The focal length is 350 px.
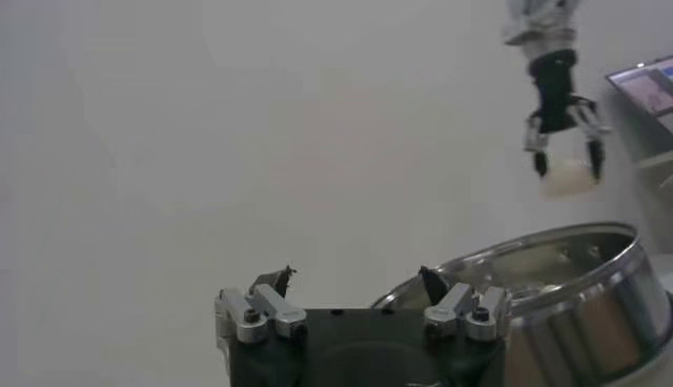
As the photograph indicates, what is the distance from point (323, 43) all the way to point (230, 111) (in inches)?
10.41

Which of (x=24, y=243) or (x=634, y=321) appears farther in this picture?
(x=24, y=243)

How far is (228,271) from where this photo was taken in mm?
652

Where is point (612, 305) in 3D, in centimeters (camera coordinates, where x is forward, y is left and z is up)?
(25.0, -20.0, -8.1)

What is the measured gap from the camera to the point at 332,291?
689 millimetres

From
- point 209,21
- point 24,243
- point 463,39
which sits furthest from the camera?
point 463,39

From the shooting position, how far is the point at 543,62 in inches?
20.20

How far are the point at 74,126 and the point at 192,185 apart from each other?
235mm

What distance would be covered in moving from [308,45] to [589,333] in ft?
2.37

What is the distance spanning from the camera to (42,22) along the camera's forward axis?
640 millimetres

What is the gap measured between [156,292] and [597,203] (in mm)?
1055

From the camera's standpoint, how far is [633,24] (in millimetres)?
1018

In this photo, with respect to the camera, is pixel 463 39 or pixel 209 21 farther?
pixel 463 39

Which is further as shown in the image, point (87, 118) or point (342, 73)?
point (342, 73)

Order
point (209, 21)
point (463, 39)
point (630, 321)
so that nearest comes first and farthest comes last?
point (630, 321)
point (209, 21)
point (463, 39)

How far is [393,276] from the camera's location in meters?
0.72

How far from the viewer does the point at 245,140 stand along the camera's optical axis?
699 mm

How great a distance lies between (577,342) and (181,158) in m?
0.66

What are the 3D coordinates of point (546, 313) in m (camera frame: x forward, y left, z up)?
(0.247, -0.150, -0.086)

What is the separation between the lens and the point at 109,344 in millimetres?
598

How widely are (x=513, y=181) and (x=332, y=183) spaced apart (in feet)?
1.46

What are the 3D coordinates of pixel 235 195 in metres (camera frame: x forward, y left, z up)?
(0.677, 0.202, 0.000)

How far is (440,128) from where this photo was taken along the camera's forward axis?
0.80 meters
